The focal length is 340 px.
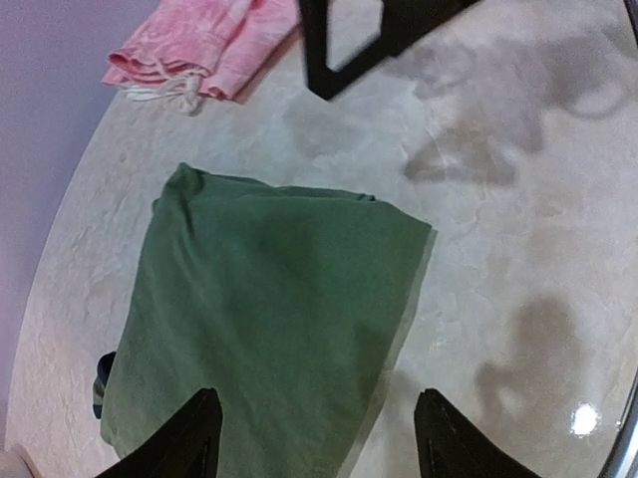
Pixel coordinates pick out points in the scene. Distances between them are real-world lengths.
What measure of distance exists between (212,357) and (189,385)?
0.107ft

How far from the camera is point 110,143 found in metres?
0.423

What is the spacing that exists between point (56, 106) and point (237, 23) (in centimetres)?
33.8

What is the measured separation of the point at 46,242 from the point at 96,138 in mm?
187

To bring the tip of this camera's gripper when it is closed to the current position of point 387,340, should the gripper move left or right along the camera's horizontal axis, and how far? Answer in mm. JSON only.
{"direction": "right", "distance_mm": 40}

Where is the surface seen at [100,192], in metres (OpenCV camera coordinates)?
(-0.291, -0.056, 0.392)

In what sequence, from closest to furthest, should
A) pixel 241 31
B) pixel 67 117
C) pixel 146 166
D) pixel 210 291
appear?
pixel 210 291 < pixel 241 31 < pixel 146 166 < pixel 67 117

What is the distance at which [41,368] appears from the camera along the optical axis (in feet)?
1.145

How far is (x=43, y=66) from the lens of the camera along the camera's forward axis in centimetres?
36.2

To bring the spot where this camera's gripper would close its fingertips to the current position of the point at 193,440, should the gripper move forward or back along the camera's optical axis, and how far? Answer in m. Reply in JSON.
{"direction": "back", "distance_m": 0.021}

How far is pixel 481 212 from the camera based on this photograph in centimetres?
21.1

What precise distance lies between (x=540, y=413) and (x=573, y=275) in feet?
0.295

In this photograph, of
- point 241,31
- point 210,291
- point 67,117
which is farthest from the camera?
point 67,117

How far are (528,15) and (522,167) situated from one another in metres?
0.181

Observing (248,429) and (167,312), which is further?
(167,312)

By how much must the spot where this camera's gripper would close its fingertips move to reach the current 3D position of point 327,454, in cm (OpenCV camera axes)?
(0.6, 7.6, 7.6)

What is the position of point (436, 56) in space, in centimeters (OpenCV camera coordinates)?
(10.7, -15.9, 26.3)

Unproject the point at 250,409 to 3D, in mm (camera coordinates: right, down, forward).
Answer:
(-44, 117, 202)

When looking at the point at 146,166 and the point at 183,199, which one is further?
the point at 146,166

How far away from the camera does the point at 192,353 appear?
236 millimetres

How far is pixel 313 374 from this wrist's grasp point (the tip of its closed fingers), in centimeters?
10.2

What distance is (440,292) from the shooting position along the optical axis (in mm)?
206

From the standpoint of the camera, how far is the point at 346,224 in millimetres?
207

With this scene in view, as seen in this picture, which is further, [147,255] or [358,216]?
[147,255]

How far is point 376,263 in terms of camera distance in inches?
7.68

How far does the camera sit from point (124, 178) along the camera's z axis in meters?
0.377

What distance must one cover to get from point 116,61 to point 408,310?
1.502ft
